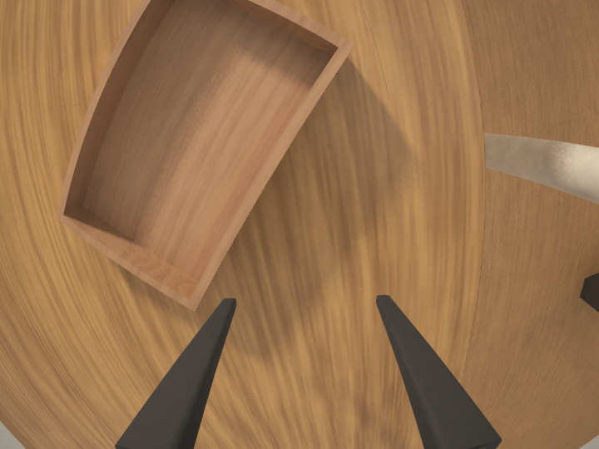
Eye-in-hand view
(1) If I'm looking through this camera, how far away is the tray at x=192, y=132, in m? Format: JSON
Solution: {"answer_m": 0.144}
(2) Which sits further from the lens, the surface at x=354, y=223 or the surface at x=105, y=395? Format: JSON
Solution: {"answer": "surface at x=105, y=395"}
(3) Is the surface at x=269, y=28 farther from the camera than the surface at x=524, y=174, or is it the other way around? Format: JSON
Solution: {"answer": "surface at x=524, y=174"}
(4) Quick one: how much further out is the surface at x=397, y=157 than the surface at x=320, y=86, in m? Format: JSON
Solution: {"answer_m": 0.032}
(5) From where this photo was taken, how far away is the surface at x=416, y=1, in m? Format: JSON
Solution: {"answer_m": 0.122}
